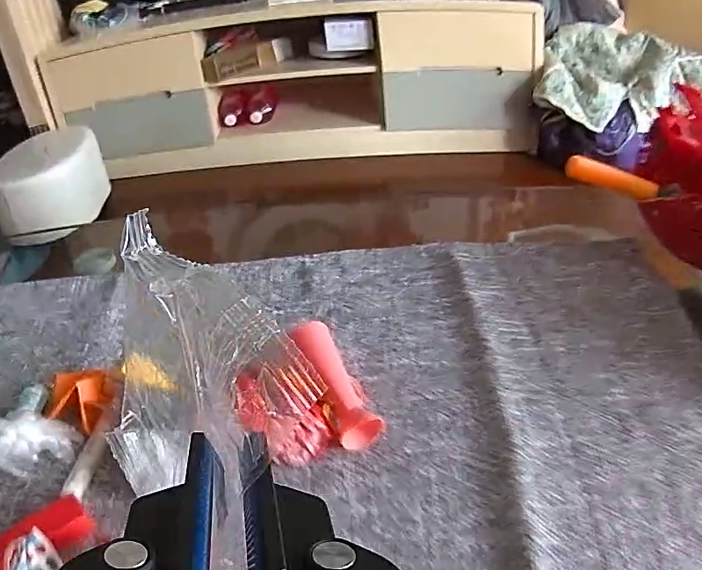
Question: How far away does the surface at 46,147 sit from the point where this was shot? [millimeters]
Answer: 1270 millimetres.

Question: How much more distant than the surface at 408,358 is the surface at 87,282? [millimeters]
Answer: 86 millimetres.

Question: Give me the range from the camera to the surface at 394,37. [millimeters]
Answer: 1386 millimetres.

